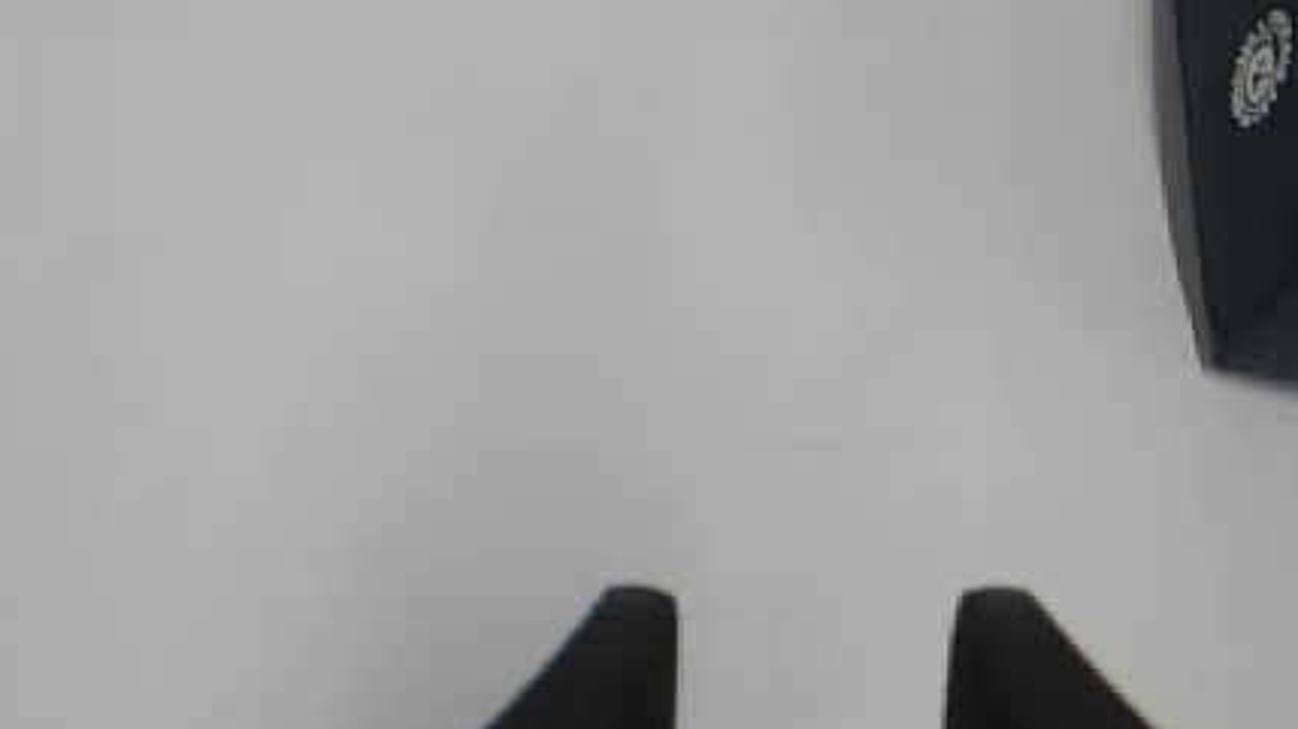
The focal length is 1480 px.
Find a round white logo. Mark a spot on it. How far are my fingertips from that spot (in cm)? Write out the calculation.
Where the fingertips would meet: pixel (820, 721), depth ≈ 12.0 cm
Round white logo: pixel (1260, 74), depth ≈ 45.4 cm
Ahead = object depth - fingertip depth = 45.4 - 12.0 = 33.4 cm
Right of the fingertips ≈ 14.0 cm
Down from the fingertips ≈ -10.9 cm
Distance = sqrt(ahead^2 + right^2 + down^2) = sqrt(33.4^2 + 14.0^2 + (-10.9)^2) = 37.8 cm
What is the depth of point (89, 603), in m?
0.39
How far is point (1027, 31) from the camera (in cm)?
55.2
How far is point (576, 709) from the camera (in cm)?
9.4
